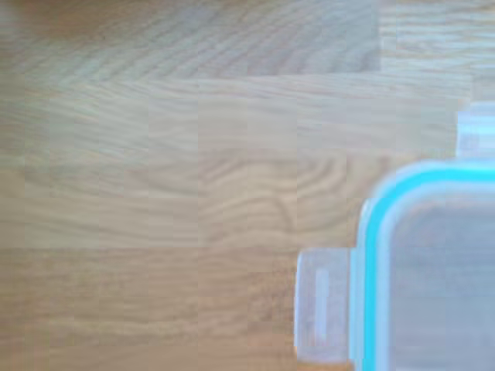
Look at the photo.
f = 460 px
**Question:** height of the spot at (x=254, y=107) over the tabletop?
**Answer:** 0.000 m

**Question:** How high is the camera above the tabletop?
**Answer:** 0.262 m

